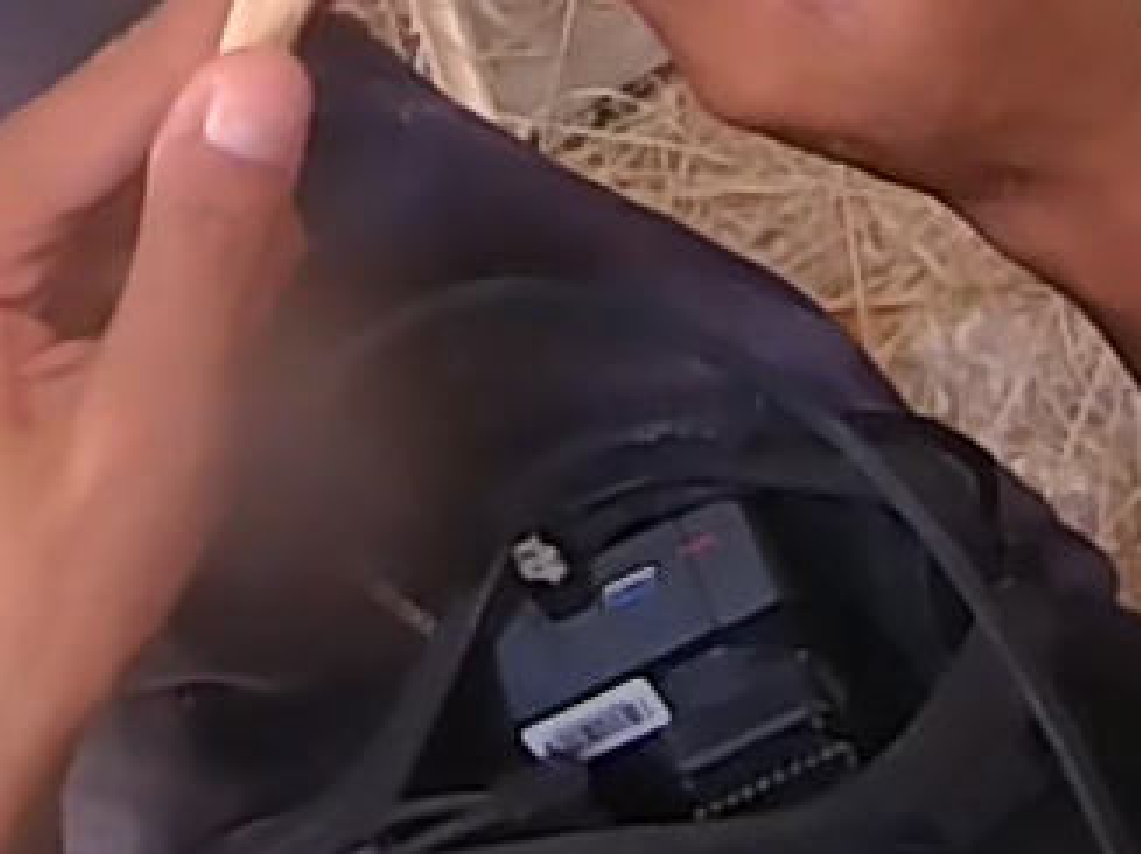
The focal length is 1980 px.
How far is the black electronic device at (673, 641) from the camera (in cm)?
43.3
